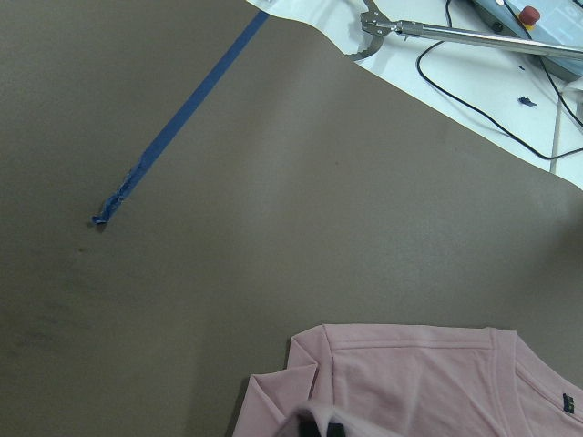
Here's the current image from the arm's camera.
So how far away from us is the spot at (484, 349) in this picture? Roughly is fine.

0.31 m

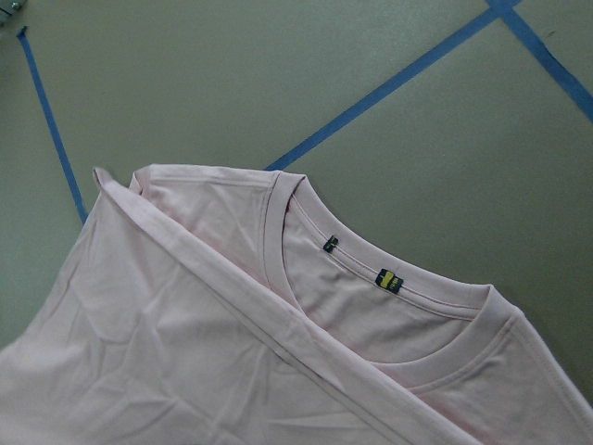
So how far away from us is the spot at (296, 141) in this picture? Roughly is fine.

0.35 m

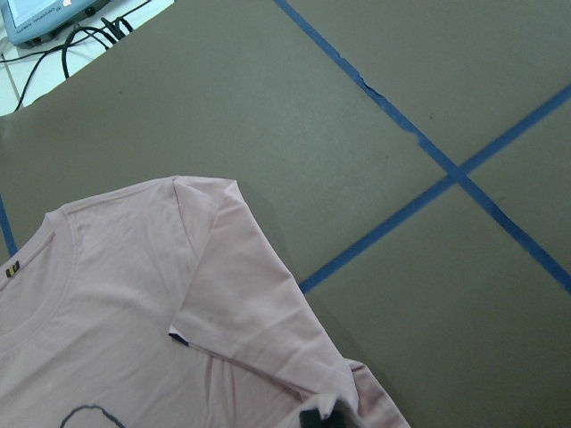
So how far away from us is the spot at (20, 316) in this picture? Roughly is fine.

0.41 m

